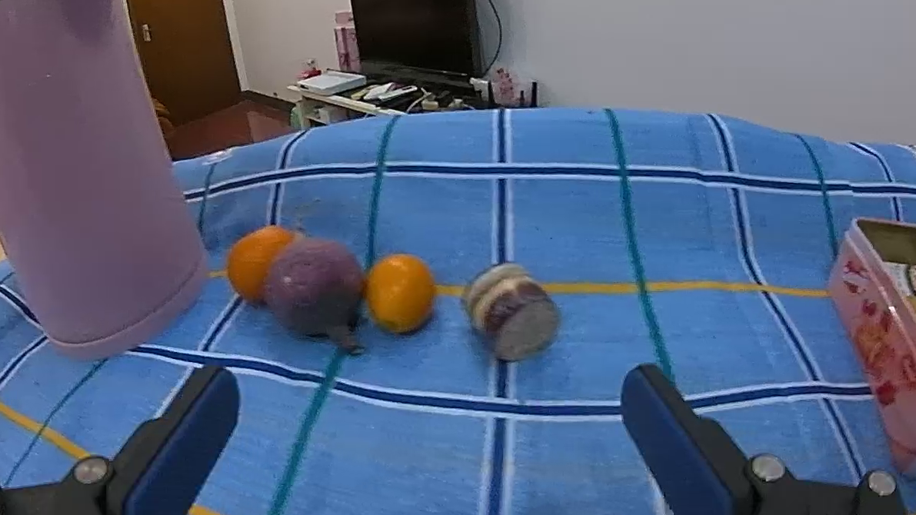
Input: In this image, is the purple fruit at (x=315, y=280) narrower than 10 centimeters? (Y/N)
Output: Y
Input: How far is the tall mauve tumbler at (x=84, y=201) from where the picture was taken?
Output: The depth is 205 millimeters.
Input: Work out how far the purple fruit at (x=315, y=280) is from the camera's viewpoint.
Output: Its depth is about 216 millimeters.
